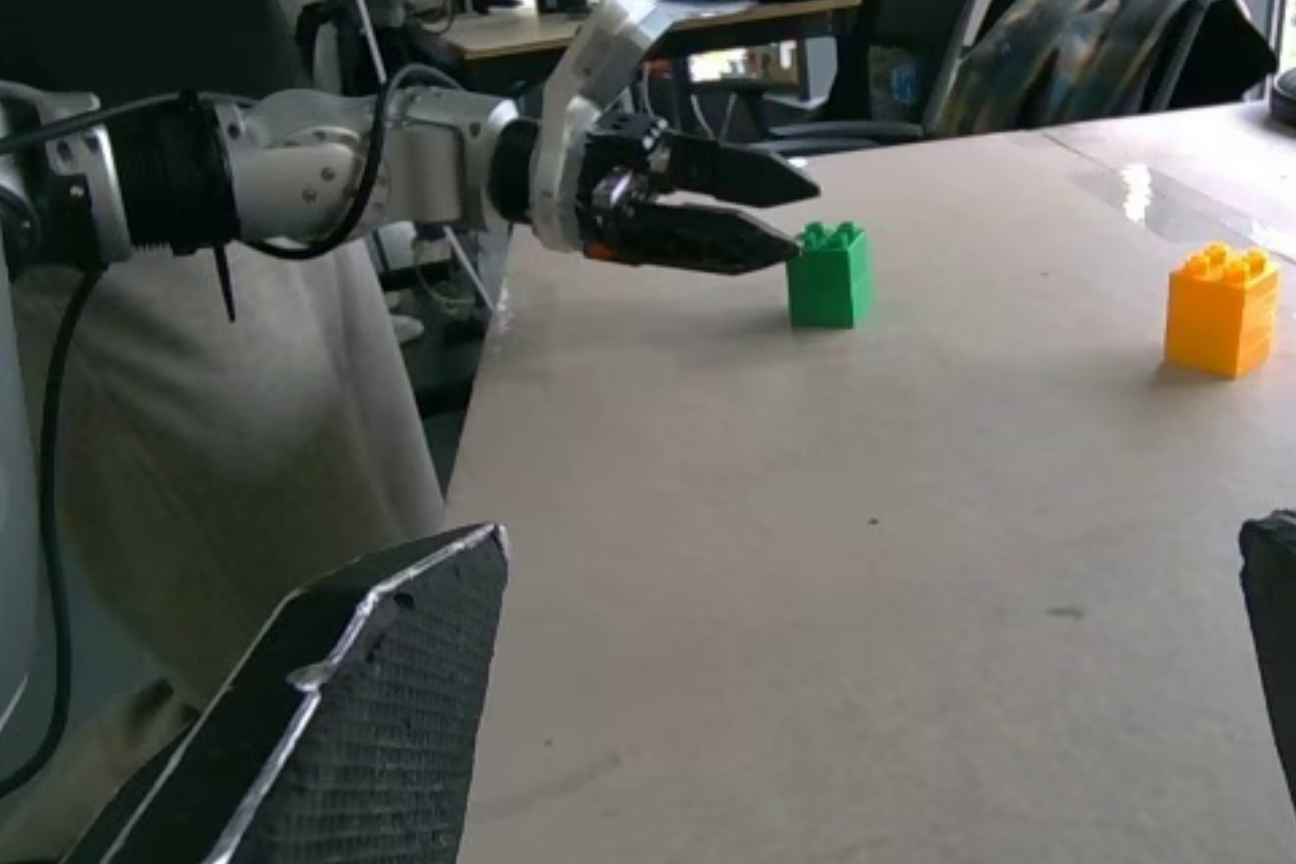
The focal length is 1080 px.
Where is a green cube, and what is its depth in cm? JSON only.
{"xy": [830, 274], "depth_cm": 47.8}
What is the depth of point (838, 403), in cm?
41.9
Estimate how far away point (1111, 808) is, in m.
0.230
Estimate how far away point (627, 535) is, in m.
0.347
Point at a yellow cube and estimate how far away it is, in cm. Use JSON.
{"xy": [1224, 292], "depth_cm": 39.6}
